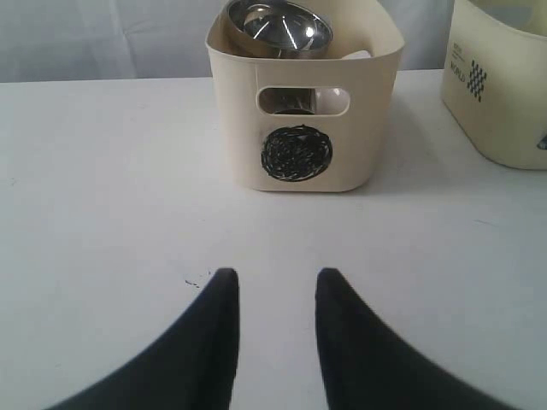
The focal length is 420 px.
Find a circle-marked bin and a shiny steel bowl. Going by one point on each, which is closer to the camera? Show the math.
Circle-marked bin: at (299, 162), depth ≈ 38.4 cm
Shiny steel bowl: at (278, 26), depth ≈ 48.4 cm
Comparison: 38.4 < 48.4
Closer: circle-marked bin
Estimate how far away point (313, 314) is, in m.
0.304
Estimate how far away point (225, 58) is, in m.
0.329
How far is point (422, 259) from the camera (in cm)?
34.9
